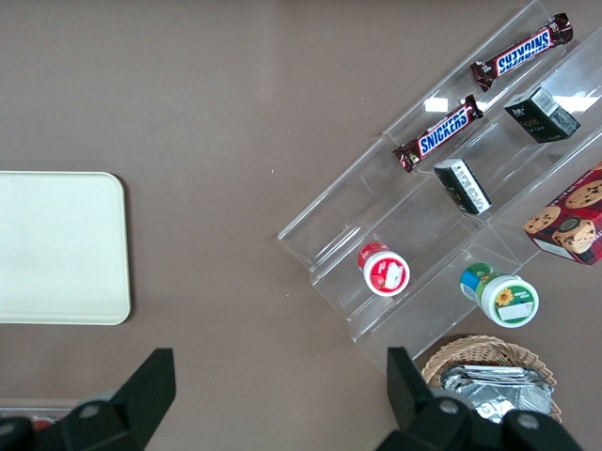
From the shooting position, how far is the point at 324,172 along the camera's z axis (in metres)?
0.587

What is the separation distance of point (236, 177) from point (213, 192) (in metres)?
0.044

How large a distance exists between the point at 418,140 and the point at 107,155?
0.472 metres

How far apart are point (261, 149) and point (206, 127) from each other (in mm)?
91

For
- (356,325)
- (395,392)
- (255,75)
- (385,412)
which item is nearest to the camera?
(395,392)

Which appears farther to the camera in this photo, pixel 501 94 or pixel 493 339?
pixel 493 339

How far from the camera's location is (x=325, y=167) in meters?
0.586

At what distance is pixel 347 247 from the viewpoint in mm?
586

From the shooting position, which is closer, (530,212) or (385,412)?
(530,212)

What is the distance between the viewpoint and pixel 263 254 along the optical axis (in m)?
0.607

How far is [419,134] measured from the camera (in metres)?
0.557

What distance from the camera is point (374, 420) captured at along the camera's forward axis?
2.122 feet

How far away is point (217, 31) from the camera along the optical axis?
0.561 metres

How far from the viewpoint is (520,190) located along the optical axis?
1.836ft

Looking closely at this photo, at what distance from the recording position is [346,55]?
561 mm

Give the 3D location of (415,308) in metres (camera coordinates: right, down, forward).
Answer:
(0.154, 0.122, 0.529)

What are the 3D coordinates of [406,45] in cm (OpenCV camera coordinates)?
(14.9, -26.4, 55.7)

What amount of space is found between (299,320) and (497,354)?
1.045ft

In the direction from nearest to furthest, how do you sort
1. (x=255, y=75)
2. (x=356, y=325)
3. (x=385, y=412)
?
(x=356, y=325) → (x=255, y=75) → (x=385, y=412)

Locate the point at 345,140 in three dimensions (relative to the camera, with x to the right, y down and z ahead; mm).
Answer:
(60, -128, 579)

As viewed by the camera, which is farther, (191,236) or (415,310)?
(191,236)

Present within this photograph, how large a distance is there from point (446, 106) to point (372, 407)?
50.7cm

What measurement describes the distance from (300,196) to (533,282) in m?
0.397
